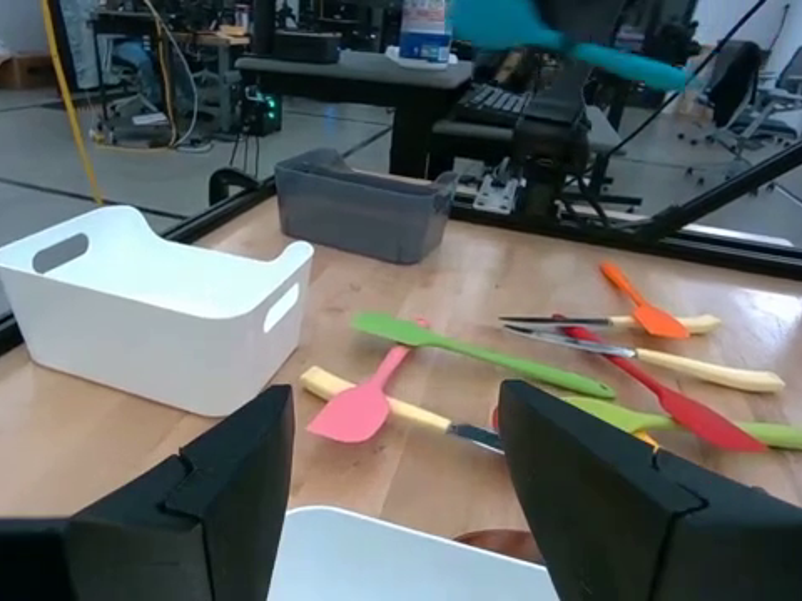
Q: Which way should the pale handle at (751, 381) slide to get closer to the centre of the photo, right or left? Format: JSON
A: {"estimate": "left"}
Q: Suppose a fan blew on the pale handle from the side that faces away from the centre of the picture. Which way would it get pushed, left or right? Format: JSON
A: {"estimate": "left"}
